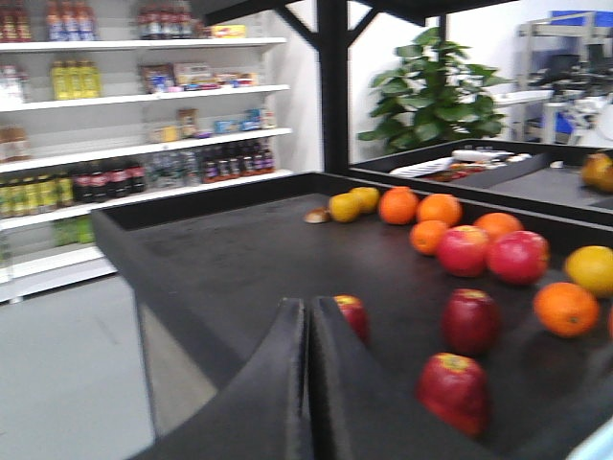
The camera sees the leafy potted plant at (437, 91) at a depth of 2.9 m.
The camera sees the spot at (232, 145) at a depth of 3.2 m.
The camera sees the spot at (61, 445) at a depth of 1.5 m.
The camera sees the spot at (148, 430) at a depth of 1.5 m.
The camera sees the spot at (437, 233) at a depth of 0.9 m.
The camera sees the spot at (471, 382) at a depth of 0.5 m.
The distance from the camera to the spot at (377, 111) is 3.1 m.
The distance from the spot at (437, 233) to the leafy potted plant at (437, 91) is 2.2 m.
